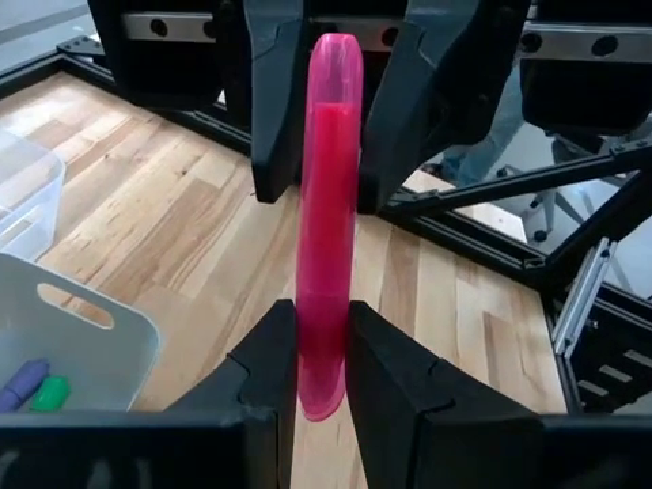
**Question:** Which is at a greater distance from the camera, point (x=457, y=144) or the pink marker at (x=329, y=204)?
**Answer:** Point (x=457, y=144)

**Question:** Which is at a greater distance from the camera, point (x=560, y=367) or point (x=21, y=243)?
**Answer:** Point (x=560, y=367)

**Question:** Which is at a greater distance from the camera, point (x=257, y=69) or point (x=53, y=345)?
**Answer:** Point (x=53, y=345)

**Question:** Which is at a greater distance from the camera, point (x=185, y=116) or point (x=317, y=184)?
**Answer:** Point (x=185, y=116)

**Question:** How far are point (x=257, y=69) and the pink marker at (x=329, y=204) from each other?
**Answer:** 39 millimeters

